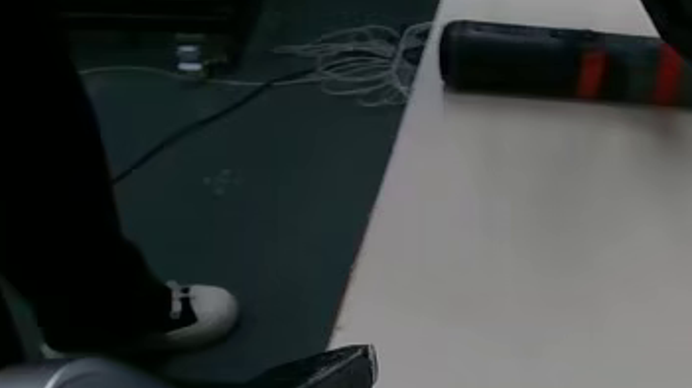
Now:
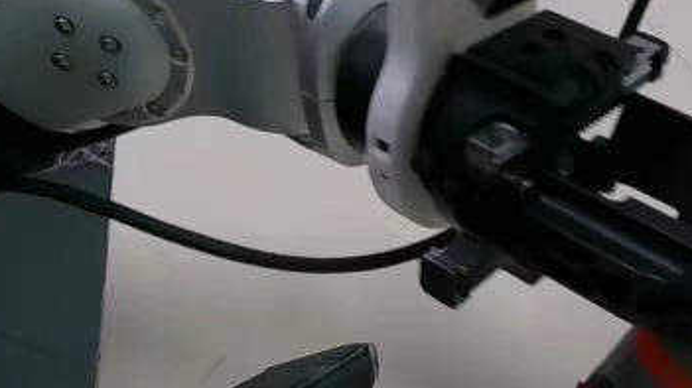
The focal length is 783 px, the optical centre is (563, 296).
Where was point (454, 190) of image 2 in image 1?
moved
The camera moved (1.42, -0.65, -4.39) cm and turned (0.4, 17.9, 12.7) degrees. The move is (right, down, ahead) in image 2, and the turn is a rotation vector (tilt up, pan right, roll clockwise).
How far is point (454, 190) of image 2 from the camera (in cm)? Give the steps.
Match in image 1: it moved, so can't triangulate
Depth: about 18.6 cm
